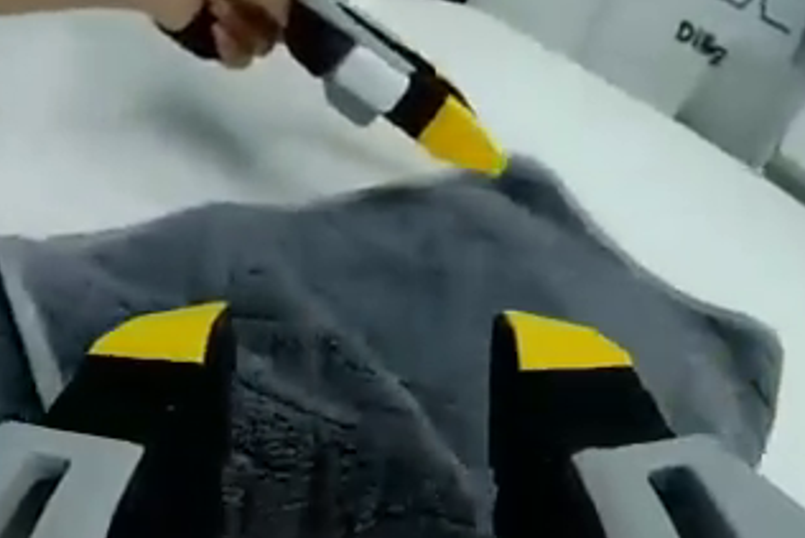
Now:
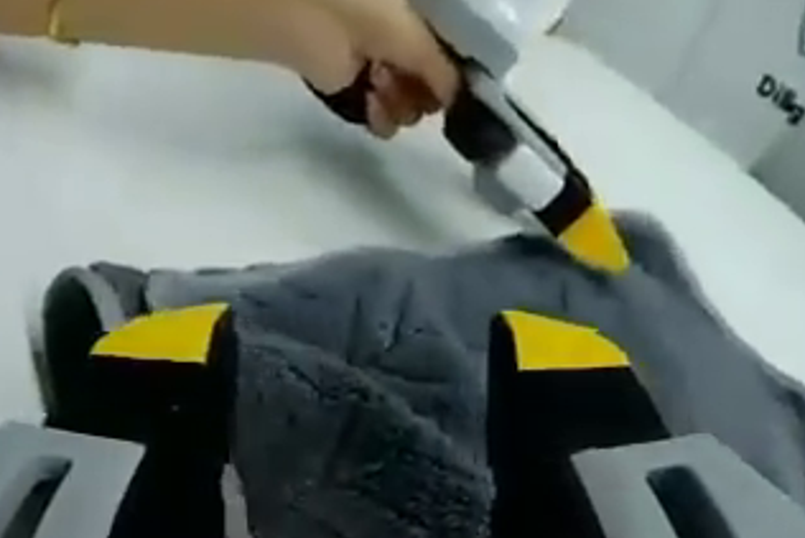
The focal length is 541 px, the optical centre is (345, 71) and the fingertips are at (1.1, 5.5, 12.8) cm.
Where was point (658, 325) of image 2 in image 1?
[547, 262]
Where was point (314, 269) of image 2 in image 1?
[164, 228]
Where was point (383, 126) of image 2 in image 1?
[234, 56]
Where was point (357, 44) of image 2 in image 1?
out of view
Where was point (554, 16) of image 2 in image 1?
out of view
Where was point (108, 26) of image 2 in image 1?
out of view
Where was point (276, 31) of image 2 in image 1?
out of view
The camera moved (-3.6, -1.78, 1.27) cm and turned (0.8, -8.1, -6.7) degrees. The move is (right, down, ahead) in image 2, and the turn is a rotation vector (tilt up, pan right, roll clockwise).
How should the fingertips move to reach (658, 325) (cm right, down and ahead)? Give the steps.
Same point in image 1: (547, 262)
Lens distortion: too large to triangulate
Depth by eye ~ 22.7 cm
Right of the camera ~ 16.5 cm
Down from the camera ~ 13.3 cm
Offset = (right, down, depth) - fingertips = (16.5, 13.3, 22.7) - (1.1, 5.5, 12.8) = (15.4, 7.8, 9.9) cm
Between the fingers? no
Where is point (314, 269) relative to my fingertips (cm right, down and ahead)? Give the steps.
Same point in image 1: (164, 228)
Lens distortion: too large to triangulate
Depth by eye ~ 18.3 cm
Right of the camera ~ -1.1 cm
Down from the camera ~ 7.0 cm
Offset = (right, down, depth) - fingertips = (-1.1, 7.0, 18.3) - (1.1, 5.5, 12.8) = (-2.2, 1.5, 5.5) cm
Between the fingers? no
